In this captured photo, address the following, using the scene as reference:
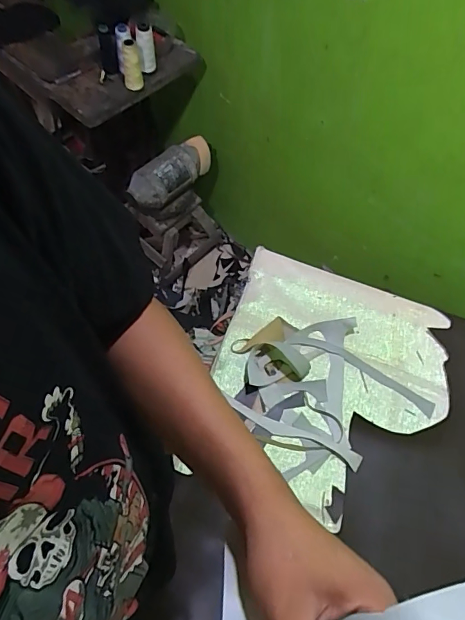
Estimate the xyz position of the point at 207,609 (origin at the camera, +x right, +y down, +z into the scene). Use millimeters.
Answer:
(-36, 420, 635)

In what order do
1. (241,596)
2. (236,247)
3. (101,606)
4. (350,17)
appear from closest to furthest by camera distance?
(241,596)
(101,606)
(350,17)
(236,247)

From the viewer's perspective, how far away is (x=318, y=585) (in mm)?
272

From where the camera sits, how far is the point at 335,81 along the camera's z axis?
1027 millimetres

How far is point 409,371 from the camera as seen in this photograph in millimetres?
812

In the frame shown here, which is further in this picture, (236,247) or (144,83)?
(236,247)

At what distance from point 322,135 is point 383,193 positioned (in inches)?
8.34

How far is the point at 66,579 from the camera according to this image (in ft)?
1.050

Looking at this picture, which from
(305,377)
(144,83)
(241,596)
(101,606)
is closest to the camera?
(241,596)

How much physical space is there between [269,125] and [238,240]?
1.632ft

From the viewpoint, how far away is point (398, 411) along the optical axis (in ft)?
2.539

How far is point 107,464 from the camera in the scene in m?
0.356

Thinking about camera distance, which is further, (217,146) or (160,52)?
(217,146)

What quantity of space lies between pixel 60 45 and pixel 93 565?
1.266 m

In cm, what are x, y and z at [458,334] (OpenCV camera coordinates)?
(41.4, 4.5, 82.7)

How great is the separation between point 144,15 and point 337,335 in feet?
3.256

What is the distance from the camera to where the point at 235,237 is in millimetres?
1693

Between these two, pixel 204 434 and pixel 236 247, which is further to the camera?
pixel 236 247

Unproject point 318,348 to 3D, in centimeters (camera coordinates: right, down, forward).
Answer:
(15.7, 7.1, 82.4)

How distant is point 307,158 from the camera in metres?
1.240

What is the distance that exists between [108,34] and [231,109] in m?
0.386

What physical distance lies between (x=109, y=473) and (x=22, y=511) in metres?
0.090

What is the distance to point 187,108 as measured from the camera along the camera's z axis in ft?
4.822
